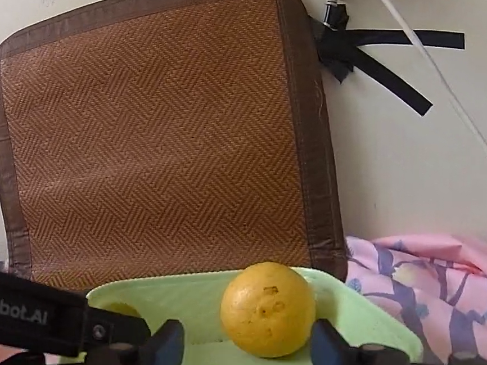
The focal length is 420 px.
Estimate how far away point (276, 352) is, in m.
0.266
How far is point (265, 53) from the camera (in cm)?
38.7
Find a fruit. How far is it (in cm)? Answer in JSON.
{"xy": [269, 311], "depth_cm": 26.2}
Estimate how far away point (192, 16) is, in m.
0.385
